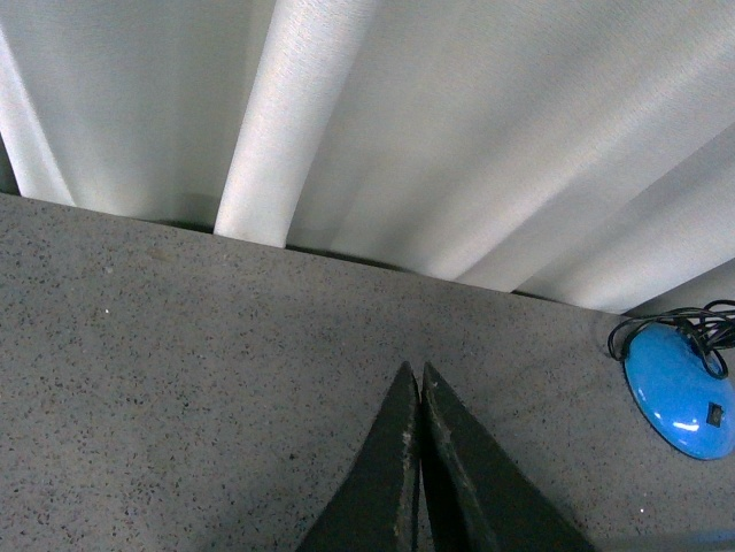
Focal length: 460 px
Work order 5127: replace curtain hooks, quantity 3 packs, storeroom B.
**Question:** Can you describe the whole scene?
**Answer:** A speckled grey surface stretches out in front of a pale curtain hanging in soft folds. A shiny rounded object with a dark cord sits at the right edge. Two dark, pointed gripper fingers reach in from the bottom.

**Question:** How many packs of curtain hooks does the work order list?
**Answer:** The work order lists 3 packs of curtain hooks.

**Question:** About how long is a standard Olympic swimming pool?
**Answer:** A standard Olympic swimming pool is 50 metres long.

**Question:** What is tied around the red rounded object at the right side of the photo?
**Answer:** The object is blue, with dark cord on it.

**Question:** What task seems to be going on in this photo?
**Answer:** No clear task is under way; the gripper is just above a mostly bare grey surface.

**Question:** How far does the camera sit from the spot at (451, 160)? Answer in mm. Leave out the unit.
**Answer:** 342

